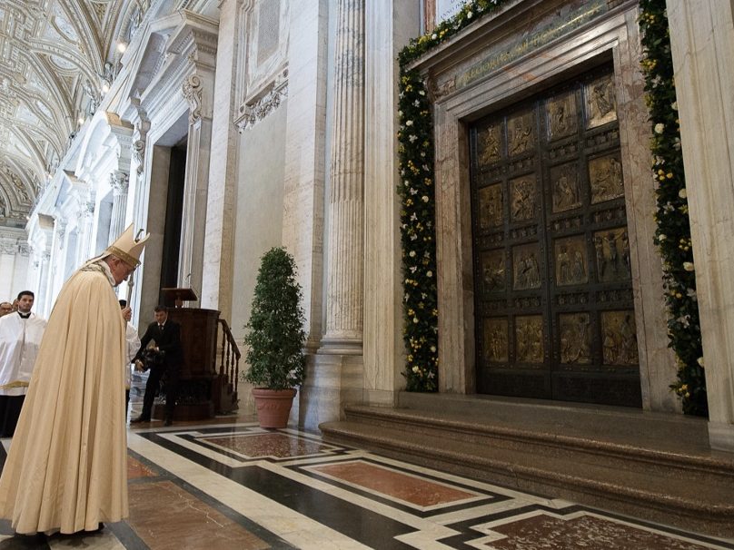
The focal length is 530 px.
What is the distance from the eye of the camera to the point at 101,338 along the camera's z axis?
90.0 inches

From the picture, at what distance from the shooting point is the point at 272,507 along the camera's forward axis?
2.79 meters

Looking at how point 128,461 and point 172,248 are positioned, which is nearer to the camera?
point 128,461

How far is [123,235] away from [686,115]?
3.37m

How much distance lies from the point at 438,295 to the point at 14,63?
874 inches

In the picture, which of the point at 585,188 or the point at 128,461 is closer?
the point at 128,461

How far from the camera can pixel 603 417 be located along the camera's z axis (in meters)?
3.86

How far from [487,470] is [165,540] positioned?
7.01 feet

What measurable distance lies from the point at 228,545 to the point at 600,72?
496 centimetres

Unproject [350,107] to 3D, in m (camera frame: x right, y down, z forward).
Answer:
(-0.21, -1.99, 6.32)

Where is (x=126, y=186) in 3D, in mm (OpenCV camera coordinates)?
(-6559, -2418, 14132)

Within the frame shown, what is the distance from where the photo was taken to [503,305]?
562 centimetres

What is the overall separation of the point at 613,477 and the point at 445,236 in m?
3.27

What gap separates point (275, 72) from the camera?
804 cm

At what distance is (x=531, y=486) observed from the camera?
3.28 meters

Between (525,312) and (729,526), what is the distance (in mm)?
3011

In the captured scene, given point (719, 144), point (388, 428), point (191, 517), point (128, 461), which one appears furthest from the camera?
point (388, 428)

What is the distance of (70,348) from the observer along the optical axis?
2218 millimetres

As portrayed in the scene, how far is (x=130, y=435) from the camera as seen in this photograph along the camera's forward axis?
4.96m

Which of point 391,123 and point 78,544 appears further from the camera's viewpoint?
point 391,123

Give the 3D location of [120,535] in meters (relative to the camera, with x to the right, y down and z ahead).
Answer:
(-1.08, 1.14, 2.26)

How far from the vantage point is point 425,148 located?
20.0 feet

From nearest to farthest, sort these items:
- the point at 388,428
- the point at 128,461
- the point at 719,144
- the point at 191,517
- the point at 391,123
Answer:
1. the point at 191,517
2. the point at 719,144
3. the point at 128,461
4. the point at 388,428
5. the point at 391,123
